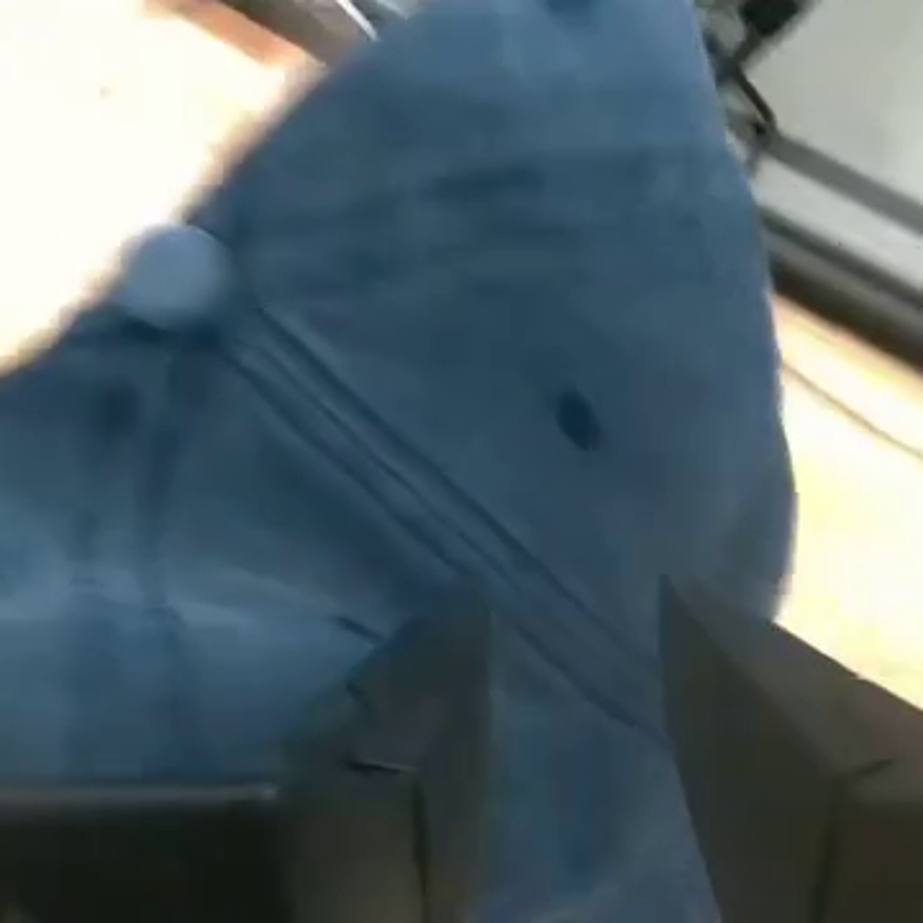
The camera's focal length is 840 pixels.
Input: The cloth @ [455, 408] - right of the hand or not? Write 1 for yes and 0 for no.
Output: 0
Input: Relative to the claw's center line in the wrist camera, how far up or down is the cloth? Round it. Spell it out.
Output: up: two centimetres
